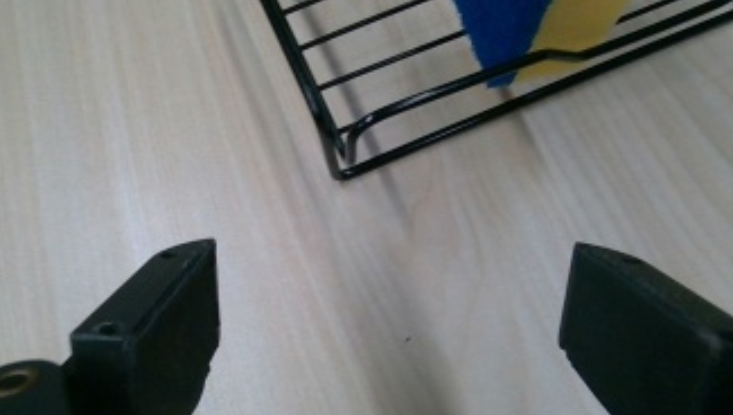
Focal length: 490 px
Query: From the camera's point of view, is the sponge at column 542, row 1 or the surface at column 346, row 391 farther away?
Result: the surface at column 346, row 391
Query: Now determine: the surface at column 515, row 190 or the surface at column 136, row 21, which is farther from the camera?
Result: the surface at column 136, row 21
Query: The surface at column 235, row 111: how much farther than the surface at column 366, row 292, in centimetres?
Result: ~3.2 centimetres
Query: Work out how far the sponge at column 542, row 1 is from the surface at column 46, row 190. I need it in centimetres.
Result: ~19.2 centimetres
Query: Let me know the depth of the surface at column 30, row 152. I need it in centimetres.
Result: ~20.1 centimetres
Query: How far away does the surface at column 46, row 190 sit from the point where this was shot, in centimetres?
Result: ~19.4 centimetres
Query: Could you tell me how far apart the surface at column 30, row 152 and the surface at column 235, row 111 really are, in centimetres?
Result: ~9.0 centimetres
